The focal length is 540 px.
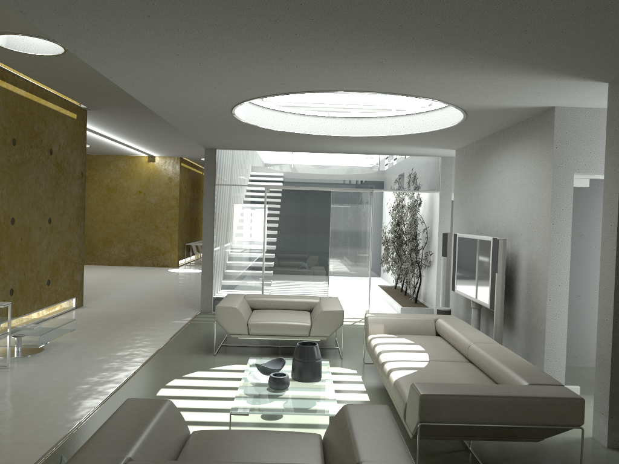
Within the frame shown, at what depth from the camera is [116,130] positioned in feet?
36.6

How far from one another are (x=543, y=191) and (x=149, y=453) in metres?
4.19

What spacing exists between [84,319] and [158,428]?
19.4 ft

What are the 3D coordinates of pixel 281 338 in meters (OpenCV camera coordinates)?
(-0.32, 1.22, 6.14)

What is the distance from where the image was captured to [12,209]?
677 cm

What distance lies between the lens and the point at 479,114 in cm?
536

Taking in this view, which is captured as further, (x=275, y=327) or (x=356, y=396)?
(x=275, y=327)

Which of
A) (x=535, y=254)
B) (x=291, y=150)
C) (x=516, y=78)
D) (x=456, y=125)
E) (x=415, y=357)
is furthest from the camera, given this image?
(x=291, y=150)

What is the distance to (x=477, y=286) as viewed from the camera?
617cm

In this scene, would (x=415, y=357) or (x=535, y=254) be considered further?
(x=535, y=254)

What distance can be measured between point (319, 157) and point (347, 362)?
389 centimetres

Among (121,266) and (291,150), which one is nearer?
(291,150)

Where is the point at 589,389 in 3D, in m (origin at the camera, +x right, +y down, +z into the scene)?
(2.68, 1.51, 5.14)

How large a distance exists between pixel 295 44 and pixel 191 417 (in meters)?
2.92

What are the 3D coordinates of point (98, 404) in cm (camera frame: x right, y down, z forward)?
(-176, 144, 447)

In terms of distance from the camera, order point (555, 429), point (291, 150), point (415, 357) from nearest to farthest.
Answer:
point (555, 429) → point (415, 357) → point (291, 150)

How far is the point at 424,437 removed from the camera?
3.40 m

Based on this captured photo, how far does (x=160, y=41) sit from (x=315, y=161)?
5.54 m

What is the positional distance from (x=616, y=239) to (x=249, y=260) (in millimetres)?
5945

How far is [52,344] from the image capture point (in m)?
6.41

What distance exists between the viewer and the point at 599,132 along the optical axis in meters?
4.90

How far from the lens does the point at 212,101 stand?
202 inches

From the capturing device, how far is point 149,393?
15.7ft
